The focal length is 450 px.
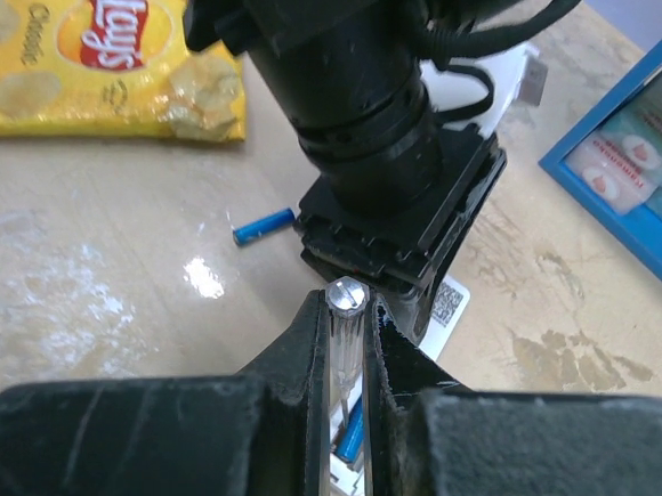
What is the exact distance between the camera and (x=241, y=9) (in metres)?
0.117

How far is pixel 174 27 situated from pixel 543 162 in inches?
12.68

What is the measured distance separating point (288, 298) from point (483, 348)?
0.452ft

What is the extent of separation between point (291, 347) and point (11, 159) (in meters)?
0.287

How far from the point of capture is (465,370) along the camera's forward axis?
294 mm

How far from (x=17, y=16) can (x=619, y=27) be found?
0.623 m

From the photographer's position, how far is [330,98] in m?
0.155

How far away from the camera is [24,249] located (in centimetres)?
27.1

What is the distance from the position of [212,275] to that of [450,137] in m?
0.167

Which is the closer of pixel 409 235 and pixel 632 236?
pixel 409 235

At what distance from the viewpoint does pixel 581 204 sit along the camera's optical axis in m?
0.383

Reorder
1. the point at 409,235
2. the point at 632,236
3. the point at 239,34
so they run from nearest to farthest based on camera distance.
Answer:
1. the point at 239,34
2. the point at 409,235
3. the point at 632,236

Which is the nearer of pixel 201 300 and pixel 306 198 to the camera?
pixel 306 198

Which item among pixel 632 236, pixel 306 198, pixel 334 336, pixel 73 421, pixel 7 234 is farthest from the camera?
pixel 632 236

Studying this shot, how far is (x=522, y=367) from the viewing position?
303 mm

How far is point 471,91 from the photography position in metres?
0.217

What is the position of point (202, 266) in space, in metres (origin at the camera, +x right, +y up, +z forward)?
(-0.081, -0.012, 0.289)

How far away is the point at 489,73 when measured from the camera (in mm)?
207

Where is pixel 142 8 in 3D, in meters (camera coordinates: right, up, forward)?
(-0.143, 0.182, 0.344)

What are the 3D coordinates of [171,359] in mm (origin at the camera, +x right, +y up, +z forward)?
(-91, -64, 260)

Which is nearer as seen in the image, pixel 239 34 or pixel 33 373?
pixel 239 34

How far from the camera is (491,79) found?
206 mm

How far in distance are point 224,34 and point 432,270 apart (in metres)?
0.125
